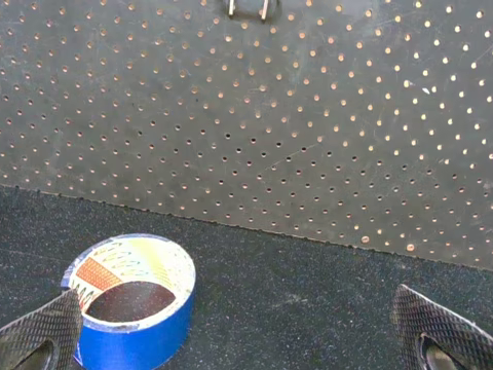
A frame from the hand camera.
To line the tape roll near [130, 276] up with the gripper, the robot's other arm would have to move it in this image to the right.
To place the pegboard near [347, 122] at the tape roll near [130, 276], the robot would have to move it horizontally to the left in the image.
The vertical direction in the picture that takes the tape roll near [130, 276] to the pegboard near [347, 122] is up.
